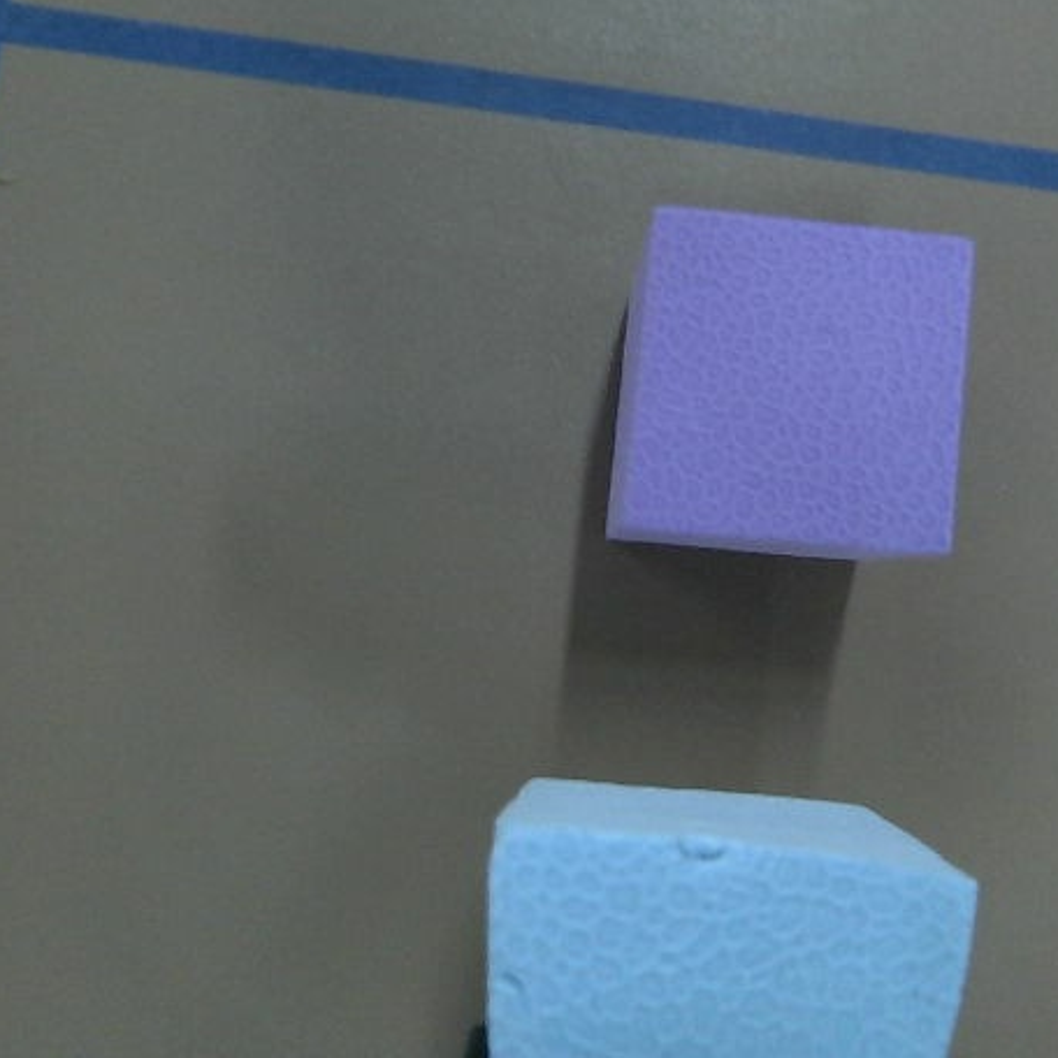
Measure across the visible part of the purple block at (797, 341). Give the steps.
Actual size ≈ 6.3 cm
Edge pixels: (778, 553), (808, 220)
Size in the image = √((808 - 778)² + (553 - 220)²) = 334 px
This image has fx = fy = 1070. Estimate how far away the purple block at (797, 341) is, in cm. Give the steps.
Distance = focal length × actual size / size in the image = 1070 × 6.3 / 334 = 20.2 cm
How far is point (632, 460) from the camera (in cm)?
20.0
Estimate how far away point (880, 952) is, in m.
0.156
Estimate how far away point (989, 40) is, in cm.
27.2
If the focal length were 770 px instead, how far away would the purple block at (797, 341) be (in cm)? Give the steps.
Distance = focal length × actual size / size in the image = 770 × 6.3 / 334 = 14.5 cm
